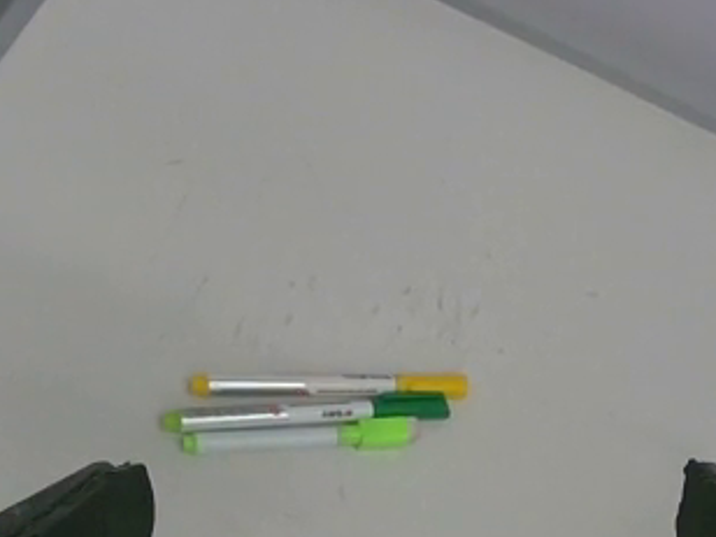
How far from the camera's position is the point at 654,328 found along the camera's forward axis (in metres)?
0.531

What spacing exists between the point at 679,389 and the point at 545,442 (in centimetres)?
10.0

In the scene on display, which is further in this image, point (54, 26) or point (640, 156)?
point (640, 156)

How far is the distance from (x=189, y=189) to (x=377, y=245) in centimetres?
10.4

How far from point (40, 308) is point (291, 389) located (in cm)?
12.3

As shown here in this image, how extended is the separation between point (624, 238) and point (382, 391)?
20.6 centimetres

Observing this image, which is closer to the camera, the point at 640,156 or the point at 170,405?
the point at 170,405

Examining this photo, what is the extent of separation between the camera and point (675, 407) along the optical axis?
0.505 meters

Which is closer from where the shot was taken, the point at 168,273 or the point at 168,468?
the point at 168,468

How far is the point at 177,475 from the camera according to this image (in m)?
0.409

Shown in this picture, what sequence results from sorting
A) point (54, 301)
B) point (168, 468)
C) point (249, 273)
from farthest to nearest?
point (249, 273)
point (54, 301)
point (168, 468)

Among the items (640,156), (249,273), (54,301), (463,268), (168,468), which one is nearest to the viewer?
(168,468)

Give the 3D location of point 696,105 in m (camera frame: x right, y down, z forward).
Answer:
(0.241, -0.115, 0.650)

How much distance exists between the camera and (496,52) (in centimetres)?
61.8

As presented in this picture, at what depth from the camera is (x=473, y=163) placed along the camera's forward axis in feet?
1.835

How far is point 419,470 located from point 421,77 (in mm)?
261

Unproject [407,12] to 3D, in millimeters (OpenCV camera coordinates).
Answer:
(33, -165, 612)

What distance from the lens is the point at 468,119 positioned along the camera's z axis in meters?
0.577

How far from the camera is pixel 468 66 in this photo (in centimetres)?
60.2

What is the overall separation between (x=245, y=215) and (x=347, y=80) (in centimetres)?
12.3

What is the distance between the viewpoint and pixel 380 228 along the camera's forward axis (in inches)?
20.22

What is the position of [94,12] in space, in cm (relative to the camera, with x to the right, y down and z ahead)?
(-14.8, -14.2, 53.9)

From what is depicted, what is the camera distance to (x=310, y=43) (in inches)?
22.57
